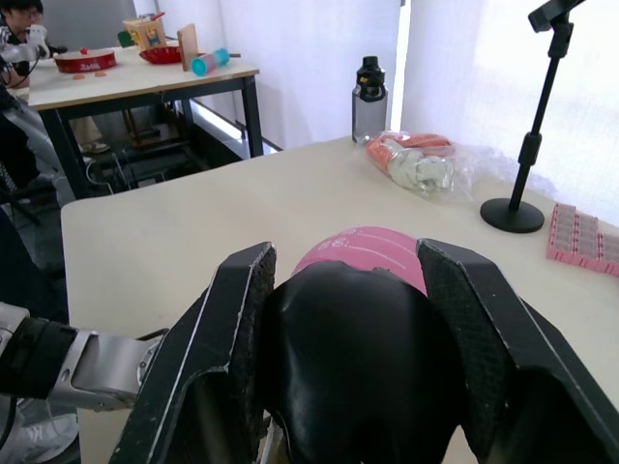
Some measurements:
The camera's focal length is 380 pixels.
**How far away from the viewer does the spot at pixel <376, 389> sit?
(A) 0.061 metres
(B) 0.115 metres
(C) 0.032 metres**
A

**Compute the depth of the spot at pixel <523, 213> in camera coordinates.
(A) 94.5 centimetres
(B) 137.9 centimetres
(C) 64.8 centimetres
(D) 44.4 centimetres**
C

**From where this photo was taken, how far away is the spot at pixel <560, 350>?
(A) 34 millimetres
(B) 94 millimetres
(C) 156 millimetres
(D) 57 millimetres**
D

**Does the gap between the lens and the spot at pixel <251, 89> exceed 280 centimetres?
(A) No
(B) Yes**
A

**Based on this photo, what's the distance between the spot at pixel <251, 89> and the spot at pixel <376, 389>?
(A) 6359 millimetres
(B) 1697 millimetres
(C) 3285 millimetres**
B

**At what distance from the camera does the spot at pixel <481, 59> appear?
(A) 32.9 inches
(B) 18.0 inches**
A

